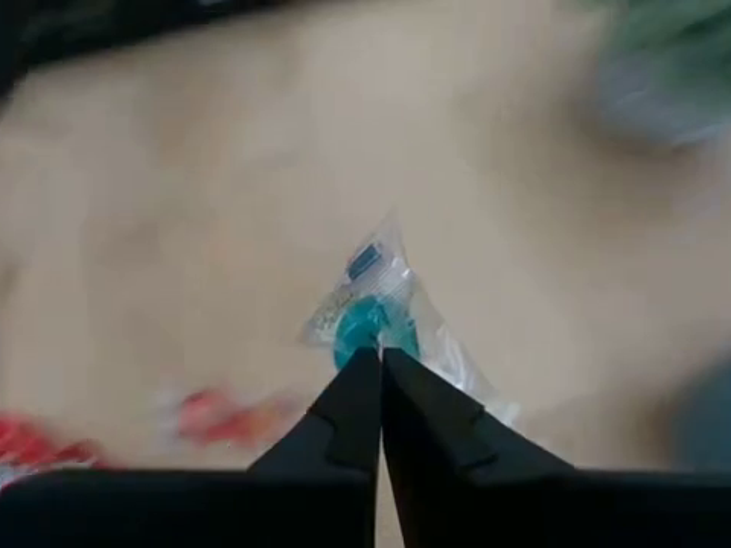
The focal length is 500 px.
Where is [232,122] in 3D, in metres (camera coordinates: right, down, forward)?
(-0.084, -0.095, 0.305)

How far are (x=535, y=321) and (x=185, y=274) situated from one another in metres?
0.187

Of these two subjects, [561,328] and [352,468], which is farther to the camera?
[561,328]

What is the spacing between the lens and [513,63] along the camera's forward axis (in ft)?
1.080

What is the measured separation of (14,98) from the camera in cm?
31.0

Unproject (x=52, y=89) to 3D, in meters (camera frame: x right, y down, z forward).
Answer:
(-0.209, -0.124, 0.313)

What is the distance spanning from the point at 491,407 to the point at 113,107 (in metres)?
0.290

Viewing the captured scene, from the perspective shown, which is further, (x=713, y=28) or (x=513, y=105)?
(x=513, y=105)

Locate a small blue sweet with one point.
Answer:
(367, 317)

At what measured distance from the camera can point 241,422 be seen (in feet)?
0.762

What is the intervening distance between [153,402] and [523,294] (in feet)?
0.645

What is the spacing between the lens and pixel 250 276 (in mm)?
263

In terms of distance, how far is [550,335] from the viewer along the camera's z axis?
0.838 ft

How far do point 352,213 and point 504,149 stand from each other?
10.1 centimetres

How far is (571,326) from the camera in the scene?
0.845ft

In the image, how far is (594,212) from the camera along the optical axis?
285 mm

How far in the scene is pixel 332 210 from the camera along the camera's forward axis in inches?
11.05

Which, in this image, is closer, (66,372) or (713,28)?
(713,28)
